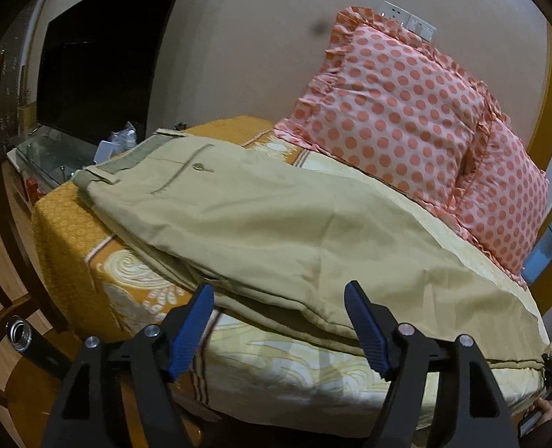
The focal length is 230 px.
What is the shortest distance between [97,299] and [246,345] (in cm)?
13.3

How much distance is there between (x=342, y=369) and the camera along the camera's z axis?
0.404 feet

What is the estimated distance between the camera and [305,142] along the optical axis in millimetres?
504

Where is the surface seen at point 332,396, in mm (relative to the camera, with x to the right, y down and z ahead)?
(35, 109, 109)

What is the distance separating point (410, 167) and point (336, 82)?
26.5cm

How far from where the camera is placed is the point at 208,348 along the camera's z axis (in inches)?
4.62

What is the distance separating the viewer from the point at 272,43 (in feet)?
1.655

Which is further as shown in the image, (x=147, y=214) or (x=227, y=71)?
(x=227, y=71)

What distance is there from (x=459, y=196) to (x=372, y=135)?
0.326 meters

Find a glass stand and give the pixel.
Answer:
(46, 155)

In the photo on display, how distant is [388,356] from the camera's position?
0.060 m

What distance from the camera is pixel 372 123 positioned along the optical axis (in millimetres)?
435

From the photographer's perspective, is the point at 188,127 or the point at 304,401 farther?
the point at 188,127

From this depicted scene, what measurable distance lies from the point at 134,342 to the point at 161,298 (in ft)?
0.239

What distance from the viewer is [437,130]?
40.4 cm

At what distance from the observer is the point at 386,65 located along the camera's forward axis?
0.388 m

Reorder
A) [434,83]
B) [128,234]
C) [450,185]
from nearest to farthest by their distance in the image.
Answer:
1. [128,234]
2. [434,83]
3. [450,185]

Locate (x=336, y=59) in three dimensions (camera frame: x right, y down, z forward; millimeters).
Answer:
(155, -432, 463)
